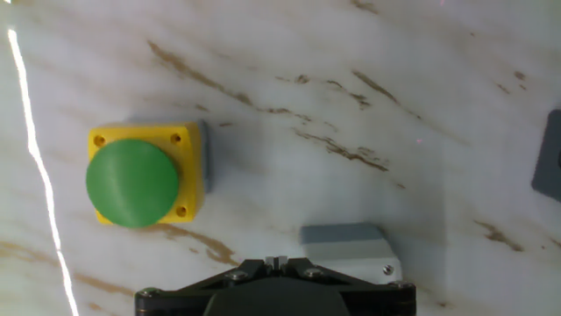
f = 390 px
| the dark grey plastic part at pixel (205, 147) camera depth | 0.332 m. |
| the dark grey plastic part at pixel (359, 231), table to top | 0.036 m. |
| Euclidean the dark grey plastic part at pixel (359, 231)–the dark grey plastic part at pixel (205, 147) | 0.149 m. |
